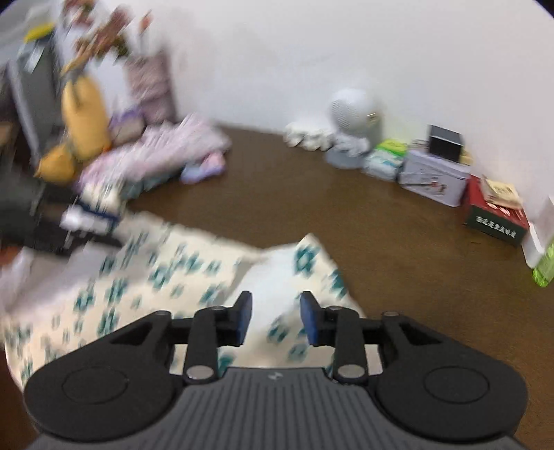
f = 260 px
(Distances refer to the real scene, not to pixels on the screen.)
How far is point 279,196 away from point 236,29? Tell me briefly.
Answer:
Just about 439 millimeters.
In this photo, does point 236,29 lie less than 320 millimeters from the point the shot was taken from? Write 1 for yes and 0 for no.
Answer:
0
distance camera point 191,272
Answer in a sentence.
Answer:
Point 191,272 sits about 240 millimeters away.
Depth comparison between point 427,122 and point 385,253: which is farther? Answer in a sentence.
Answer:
Point 427,122 is more distant.
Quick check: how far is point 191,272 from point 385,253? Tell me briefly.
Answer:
Just about 196 millimeters.
